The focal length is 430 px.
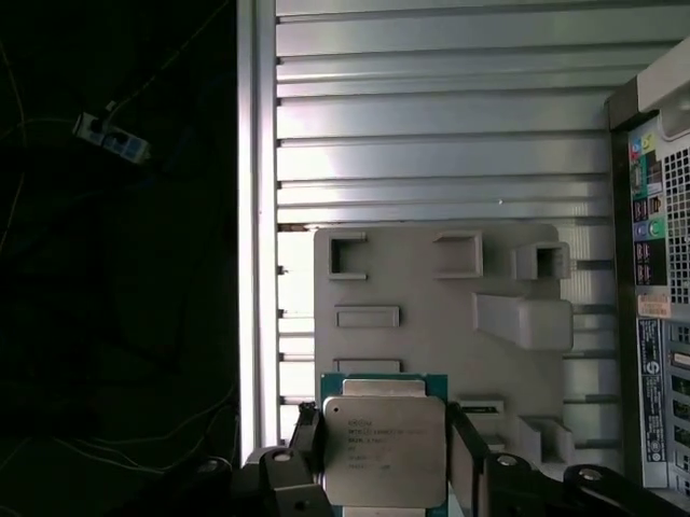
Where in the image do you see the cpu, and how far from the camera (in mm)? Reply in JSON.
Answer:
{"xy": [385, 450], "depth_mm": 146}

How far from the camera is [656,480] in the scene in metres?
0.354

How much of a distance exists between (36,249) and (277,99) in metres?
1.188

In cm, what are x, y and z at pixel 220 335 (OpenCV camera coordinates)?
(-34.8, 19.6, 121.4)

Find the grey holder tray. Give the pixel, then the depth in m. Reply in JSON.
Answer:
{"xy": [431, 303], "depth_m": 0.379}

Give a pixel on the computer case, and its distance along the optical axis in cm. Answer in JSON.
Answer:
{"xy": [652, 270], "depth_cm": 33.7}

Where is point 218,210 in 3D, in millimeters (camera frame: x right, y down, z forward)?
(-357, -161, 1223)

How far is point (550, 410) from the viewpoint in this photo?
1.218 feet

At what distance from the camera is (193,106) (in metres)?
1.233

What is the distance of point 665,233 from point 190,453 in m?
1.257

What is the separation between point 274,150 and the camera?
1.312 feet

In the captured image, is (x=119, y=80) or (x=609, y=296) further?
(x=119, y=80)

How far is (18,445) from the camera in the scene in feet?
4.062

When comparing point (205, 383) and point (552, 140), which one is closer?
point (552, 140)

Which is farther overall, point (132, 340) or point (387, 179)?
point (132, 340)

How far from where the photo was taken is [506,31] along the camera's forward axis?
38.8 centimetres

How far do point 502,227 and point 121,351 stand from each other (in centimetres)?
118.0

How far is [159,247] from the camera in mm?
1223

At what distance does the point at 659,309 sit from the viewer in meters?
0.330

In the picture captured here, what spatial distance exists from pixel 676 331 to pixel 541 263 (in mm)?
109

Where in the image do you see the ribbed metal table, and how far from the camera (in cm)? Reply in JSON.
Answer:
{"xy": [431, 129], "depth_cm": 39.0}
